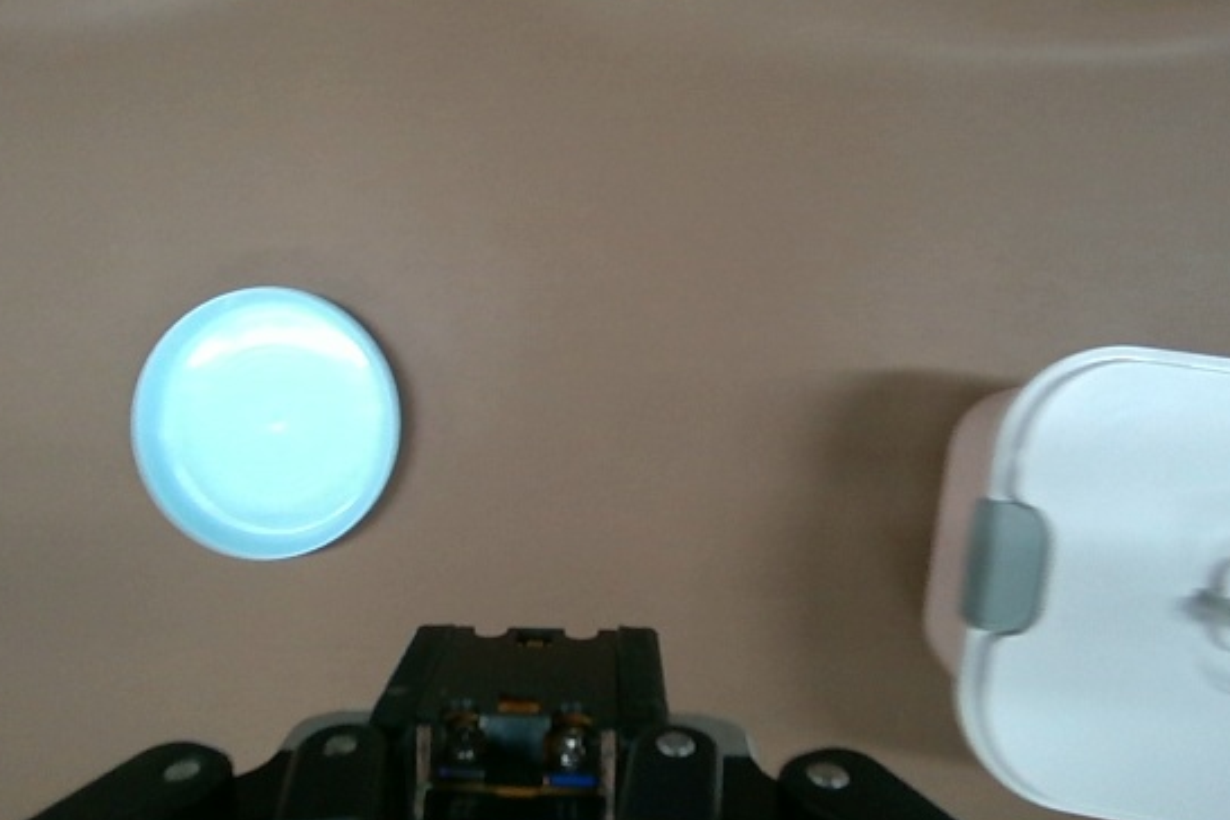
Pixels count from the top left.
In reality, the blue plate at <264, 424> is nineteen centimetres wide.
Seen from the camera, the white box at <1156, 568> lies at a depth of forty-three centimetres.
